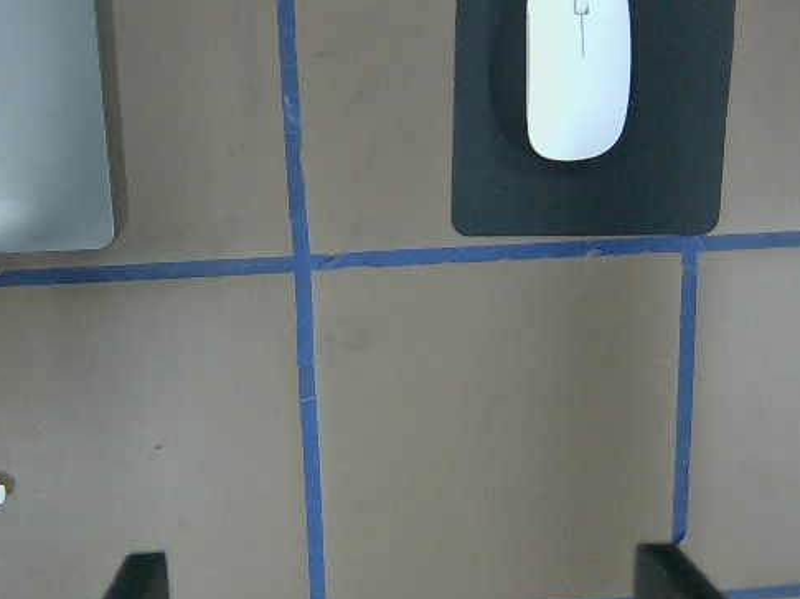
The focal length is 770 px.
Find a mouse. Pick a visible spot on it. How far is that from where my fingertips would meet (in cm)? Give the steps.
Where the fingertips would meet: at (396, 565), depth ≈ 16.0 cm
Mouse: at (579, 45), depth ≈ 42.2 cm
Ahead = object depth - fingertip depth = 42.2 - 16.0 = 26.2 cm
Right of the fingertips ≈ 12.0 cm
Down from the fingertips ≈ -19.2 cm
Total distance = √(ahead² + right² + down²) = √(26.2² + 12.0² + (-19.2)²) = 34.6 cm
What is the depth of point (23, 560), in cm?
48.0
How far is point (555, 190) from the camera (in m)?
0.459
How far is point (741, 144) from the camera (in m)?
0.460
